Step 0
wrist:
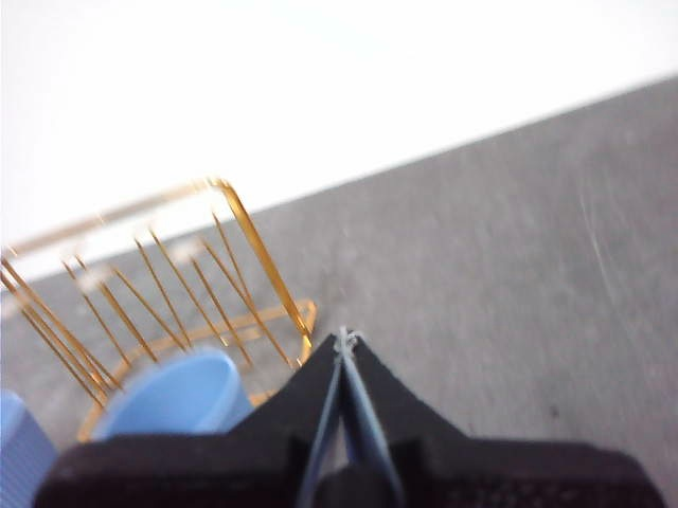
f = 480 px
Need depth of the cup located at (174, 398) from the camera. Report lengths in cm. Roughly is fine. 31
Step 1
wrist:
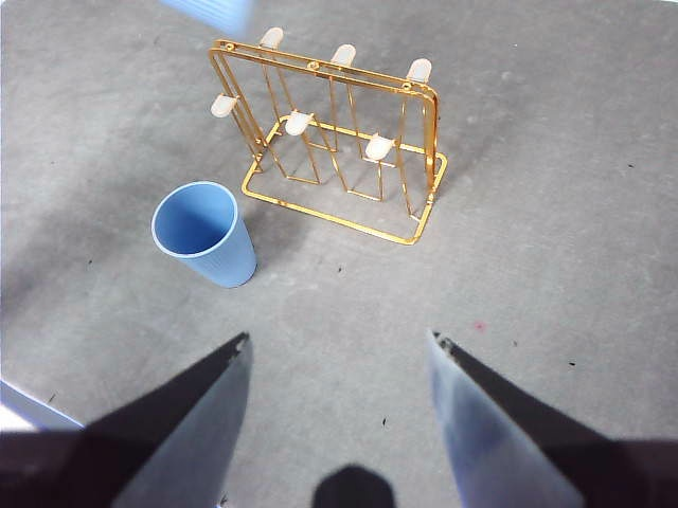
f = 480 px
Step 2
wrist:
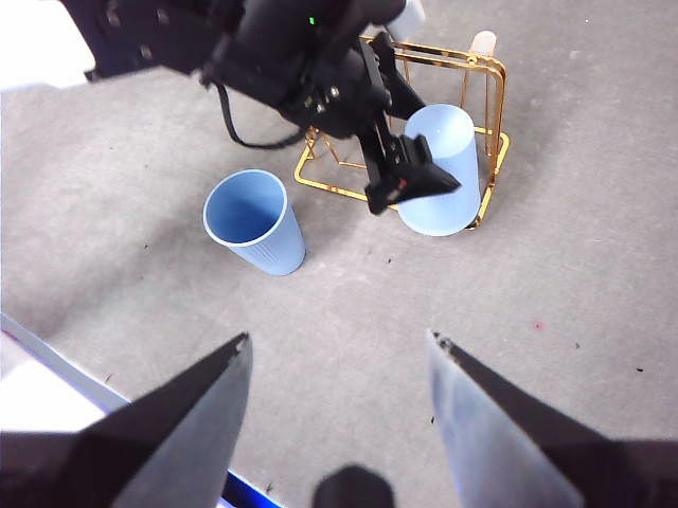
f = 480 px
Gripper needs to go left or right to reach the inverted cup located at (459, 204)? right
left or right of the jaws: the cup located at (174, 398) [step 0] left
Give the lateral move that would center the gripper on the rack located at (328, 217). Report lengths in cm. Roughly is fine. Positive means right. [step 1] -2
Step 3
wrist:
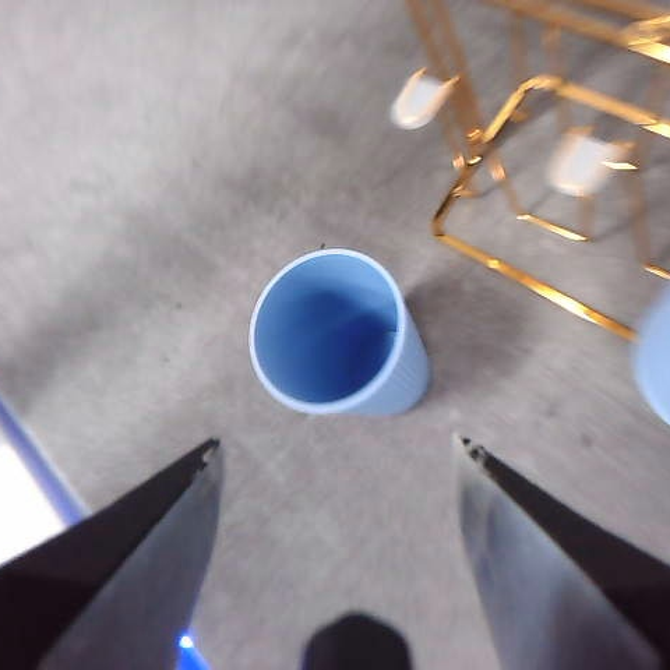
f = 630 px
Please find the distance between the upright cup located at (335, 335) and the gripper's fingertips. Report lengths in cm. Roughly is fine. 26
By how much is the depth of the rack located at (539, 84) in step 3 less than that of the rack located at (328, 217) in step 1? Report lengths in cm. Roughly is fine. 14
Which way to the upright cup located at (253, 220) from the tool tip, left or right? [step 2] left
